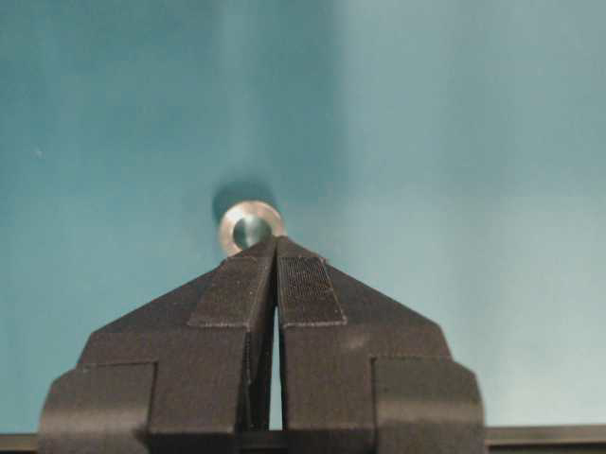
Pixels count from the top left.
Let me know the depth of the washer at (251, 228). (Unit: millimeters) Number only.
=> 217
For this image, is the teal bench at (473, 142) less than 100 mm away from the camera? Answer yes or no.
=> no
Tell me if the spot at (503, 116) is beyond 300 mm from the camera. Answer yes or no.
=> no
Estimate depth: the spot at (136, 216). (Unit: millimeters) Number only.
=> 216
Tell me how far into the scene the spot at (527, 130) sits, measured from the camera. (Unit: millimeters) Number only.
=> 210
